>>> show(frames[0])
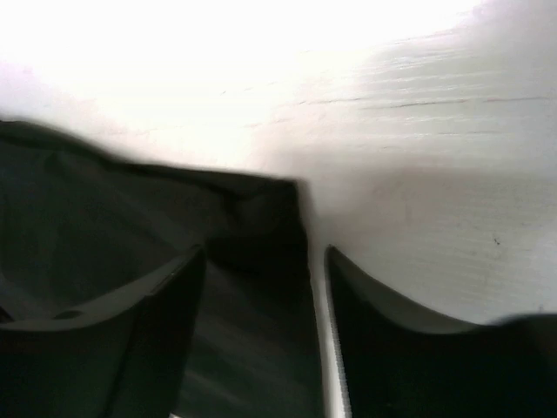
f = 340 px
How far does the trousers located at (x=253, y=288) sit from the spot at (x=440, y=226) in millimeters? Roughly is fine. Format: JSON {"result_mm": 88}
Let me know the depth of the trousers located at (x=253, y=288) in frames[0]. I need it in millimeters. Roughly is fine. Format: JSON {"result_mm": 164}
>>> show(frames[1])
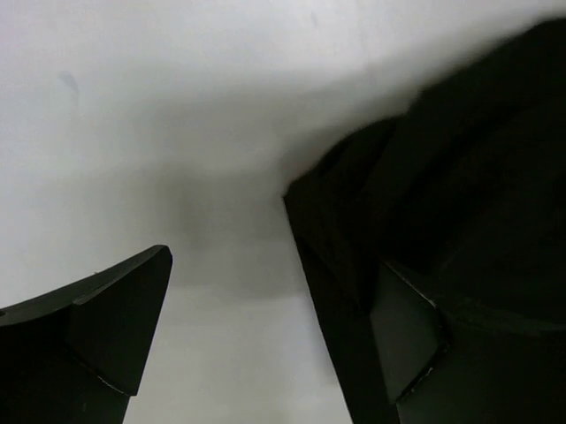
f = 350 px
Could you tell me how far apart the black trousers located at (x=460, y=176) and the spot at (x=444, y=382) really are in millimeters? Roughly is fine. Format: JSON {"result_mm": 146}
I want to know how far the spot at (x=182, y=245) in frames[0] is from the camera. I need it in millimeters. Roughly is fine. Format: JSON {"result_mm": 172}
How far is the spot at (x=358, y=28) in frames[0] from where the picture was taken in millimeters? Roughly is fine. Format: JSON {"result_mm": 98}
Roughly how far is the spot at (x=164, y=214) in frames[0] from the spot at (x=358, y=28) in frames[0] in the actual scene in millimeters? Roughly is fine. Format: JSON {"result_mm": 122}
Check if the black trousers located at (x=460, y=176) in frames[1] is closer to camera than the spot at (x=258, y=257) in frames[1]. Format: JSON {"result": true}
